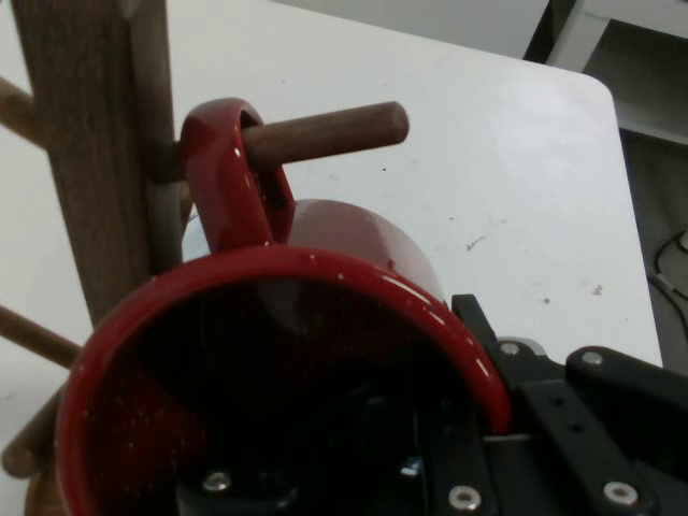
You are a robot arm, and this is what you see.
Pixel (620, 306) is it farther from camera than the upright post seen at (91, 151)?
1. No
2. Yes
2
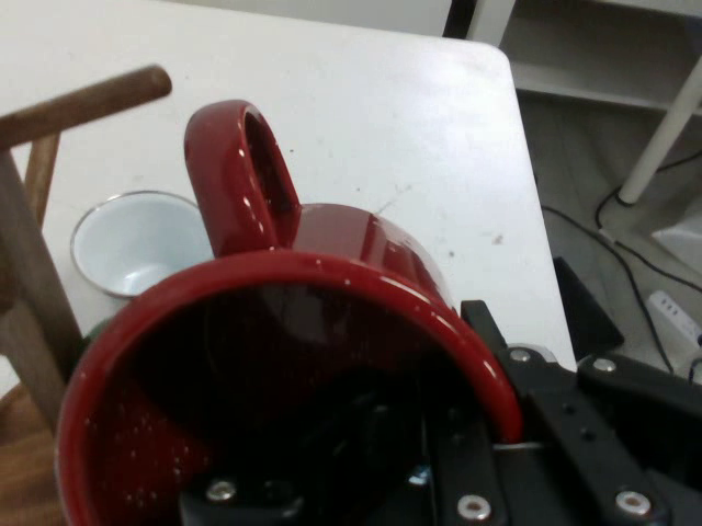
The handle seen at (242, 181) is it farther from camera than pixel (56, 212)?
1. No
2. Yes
1
